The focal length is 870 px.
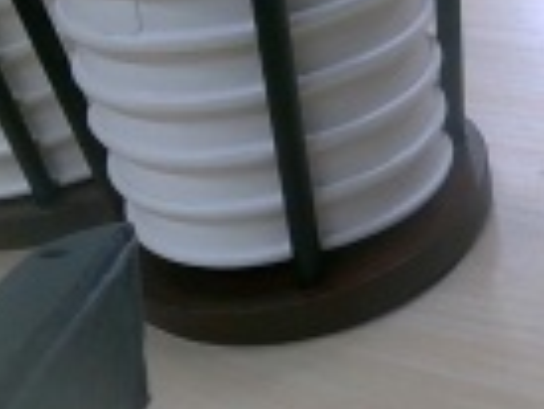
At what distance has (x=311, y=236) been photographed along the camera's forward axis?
7.52 inches

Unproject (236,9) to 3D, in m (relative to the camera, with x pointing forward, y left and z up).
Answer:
(0.170, 0.006, 0.038)

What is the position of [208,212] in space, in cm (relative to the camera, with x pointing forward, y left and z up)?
(19.6, 1.3, -0.2)

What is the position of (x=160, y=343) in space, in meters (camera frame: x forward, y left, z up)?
(0.216, 0.026, -0.034)

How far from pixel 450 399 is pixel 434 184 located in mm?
56

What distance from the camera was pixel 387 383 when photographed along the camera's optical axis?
0.603ft

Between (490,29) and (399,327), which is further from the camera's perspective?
(490,29)

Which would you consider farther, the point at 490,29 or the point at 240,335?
the point at 490,29

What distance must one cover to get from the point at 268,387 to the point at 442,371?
3.9 cm

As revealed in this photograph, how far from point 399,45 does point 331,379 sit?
2.93 inches

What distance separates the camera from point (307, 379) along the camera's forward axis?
0.627 feet

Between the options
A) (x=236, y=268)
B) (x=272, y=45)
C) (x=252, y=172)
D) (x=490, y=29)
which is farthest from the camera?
(x=490, y=29)

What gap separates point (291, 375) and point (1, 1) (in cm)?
12.8

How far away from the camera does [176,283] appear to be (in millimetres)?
214

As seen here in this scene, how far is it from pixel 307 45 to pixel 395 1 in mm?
24

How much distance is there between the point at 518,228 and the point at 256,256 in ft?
0.227

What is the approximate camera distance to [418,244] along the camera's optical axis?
202 millimetres

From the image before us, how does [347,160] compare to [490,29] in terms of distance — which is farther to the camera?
[490,29]

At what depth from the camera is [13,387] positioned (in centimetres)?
7.0

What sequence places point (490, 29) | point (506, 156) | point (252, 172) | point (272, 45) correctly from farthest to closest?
point (490, 29) > point (506, 156) > point (252, 172) > point (272, 45)

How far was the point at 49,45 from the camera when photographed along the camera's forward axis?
0.710 feet

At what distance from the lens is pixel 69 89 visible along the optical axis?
8.72 inches

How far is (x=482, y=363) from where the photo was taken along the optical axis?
18.1 cm
